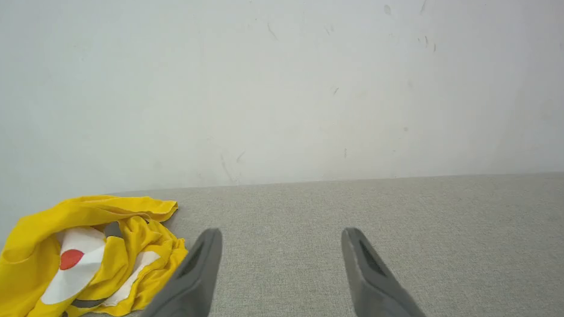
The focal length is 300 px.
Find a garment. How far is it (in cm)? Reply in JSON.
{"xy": [73, 271], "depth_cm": 25.3}
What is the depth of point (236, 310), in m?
0.269
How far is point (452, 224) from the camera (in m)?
0.364
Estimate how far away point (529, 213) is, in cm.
38.3
